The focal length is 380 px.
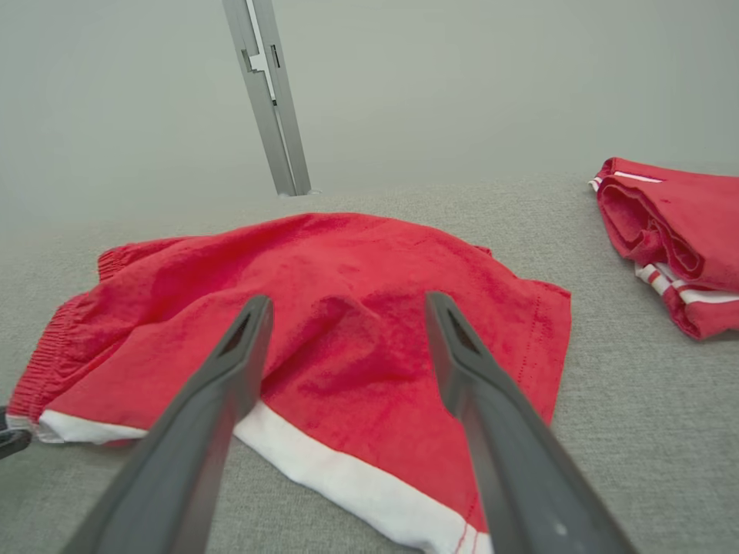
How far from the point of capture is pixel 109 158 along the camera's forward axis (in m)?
0.751

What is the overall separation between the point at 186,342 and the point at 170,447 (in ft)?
0.496

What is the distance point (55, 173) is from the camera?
771 mm

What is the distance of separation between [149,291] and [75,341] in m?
0.048

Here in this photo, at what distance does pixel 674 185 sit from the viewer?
29.9 cm

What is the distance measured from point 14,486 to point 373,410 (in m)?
0.198

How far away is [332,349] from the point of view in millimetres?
196

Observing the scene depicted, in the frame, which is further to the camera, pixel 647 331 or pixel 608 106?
pixel 608 106

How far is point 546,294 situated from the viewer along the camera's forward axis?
0.737 feet

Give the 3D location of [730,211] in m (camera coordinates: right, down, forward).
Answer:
(0.228, -0.041, 0.252)

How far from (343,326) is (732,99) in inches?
33.22

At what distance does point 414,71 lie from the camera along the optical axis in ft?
2.134

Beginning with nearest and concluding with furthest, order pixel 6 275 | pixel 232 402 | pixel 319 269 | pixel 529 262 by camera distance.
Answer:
pixel 232 402, pixel 319 269, pixel 529 262, pixel 6 275

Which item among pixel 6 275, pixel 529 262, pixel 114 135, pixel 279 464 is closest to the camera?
pixel 279 464

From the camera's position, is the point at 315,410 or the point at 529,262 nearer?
the point at 315,410

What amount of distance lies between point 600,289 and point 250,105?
2.159 feet

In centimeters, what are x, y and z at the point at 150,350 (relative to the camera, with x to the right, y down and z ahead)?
(-11.7, 3.9, 19.2)

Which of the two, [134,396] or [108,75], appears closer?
[134,396]

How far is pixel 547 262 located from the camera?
0.905ft

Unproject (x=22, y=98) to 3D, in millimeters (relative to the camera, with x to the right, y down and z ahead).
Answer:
(-694, -361, 676)

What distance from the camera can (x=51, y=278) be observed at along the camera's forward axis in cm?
34.0

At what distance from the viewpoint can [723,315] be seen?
8.08 inches

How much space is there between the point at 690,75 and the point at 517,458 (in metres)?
0.844
